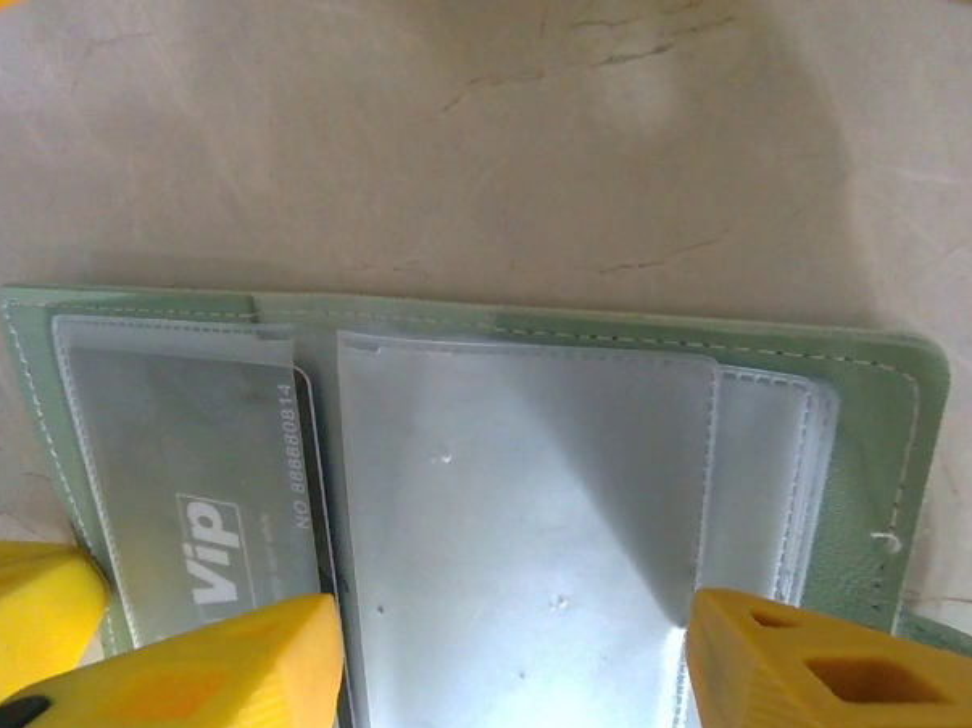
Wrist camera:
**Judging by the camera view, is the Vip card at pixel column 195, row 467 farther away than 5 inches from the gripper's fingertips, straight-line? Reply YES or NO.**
NO

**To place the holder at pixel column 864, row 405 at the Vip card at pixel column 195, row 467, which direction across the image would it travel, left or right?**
left

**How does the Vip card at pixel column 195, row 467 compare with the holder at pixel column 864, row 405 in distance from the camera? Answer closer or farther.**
farther

